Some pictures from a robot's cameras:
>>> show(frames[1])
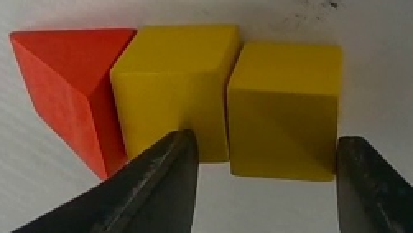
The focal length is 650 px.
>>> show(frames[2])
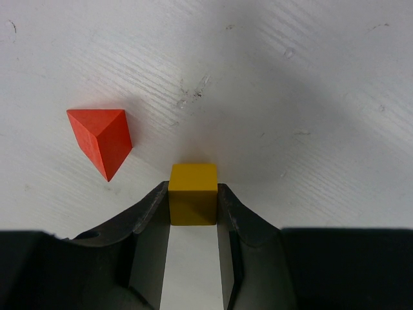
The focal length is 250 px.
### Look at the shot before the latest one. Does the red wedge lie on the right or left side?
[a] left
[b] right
[a]

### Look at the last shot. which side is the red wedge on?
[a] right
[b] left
[b]

